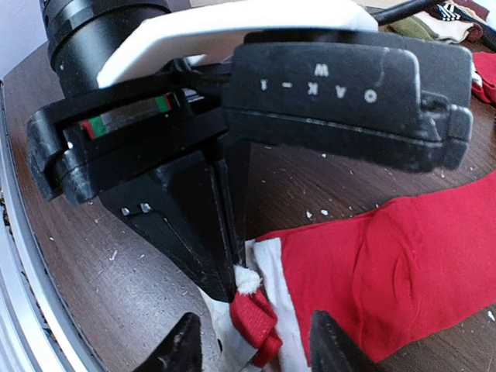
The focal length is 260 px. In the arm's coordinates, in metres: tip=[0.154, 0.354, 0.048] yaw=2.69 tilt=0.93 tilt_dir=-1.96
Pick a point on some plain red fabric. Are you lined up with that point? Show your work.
Plain red fabric: pixel (400, 271)
Where the gripper would land if lowered vertically: (256, 325)
Offset right in the image ≈ 0.078 m
Offset up in the image ≈ 0.021 m
Image right, in the arm's axes = (cos(yaw), sin(yaw)) = (cos(2.69), sin(2.69)) = (-0.900, 0.436)
Image up, in the arm's axes = (-sin(yaw), cos(yaw)) = (-0.436, -0.900)
Move = offset right · image right + offset up · image up = 0.078 · (-0.900, 0.436) + 0.021 · (-0.436, -0.900) = (-0.079, 0.015) m
Goal = tip + move = (0.154, 0.354) + (-0.079, 0.015) = (0.075, 0.369) m
Length of the move = √((-0.079)² + 0.015²) = 0.080 m
Lined up (within 0.02 m)? 0.080 ≥ 0.02, so no
